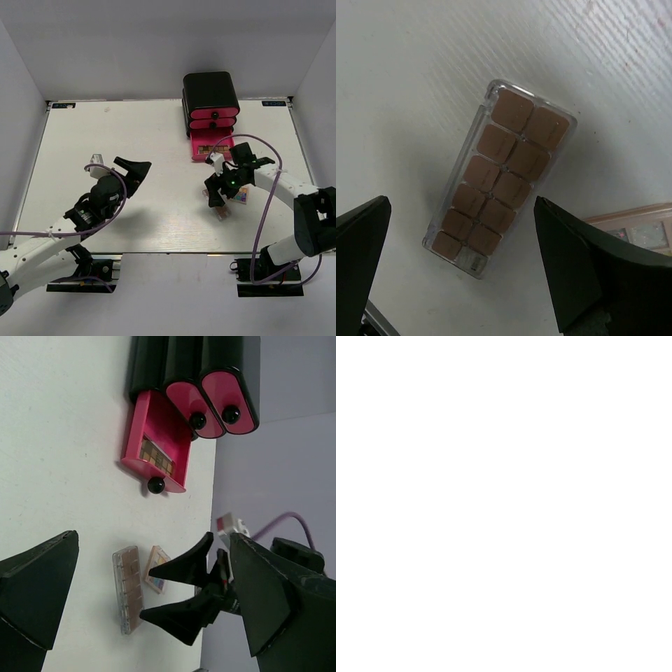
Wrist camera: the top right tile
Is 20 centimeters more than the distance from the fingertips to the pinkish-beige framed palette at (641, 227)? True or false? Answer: True.
